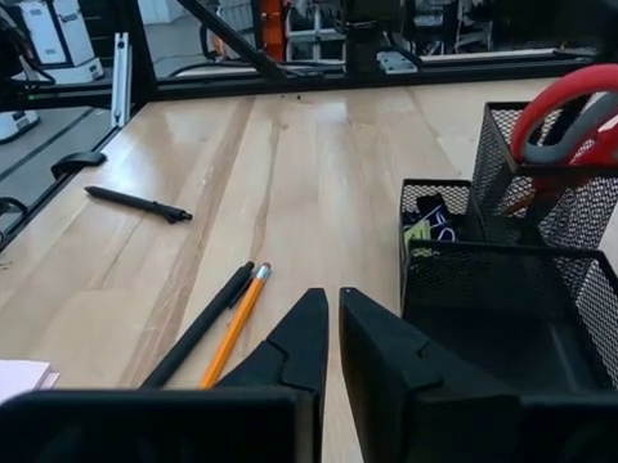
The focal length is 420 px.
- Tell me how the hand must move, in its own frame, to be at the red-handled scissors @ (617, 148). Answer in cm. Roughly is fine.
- right by 14 centimeters, then up by 3 centimeters, then forward by 9 centimeters
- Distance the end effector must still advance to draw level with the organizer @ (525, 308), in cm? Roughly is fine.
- 13 centimeters
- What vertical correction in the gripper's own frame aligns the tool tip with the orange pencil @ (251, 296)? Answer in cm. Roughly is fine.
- down by 8 centimeters
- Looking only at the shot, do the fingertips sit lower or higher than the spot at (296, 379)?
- higher
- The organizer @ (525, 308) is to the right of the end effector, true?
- yes
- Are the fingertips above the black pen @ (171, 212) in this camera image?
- no
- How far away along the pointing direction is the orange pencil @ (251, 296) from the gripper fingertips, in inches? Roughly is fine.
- 6 inches
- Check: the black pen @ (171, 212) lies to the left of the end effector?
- yes
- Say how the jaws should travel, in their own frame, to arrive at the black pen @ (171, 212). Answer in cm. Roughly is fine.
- left by 12 centimeters, then down by 6 centimeters, then forward by 26 centimeters
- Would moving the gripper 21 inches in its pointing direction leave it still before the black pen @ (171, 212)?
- no
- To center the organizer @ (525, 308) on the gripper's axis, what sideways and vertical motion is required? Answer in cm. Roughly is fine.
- right by 14 centimeters, then down by 8 centimeters
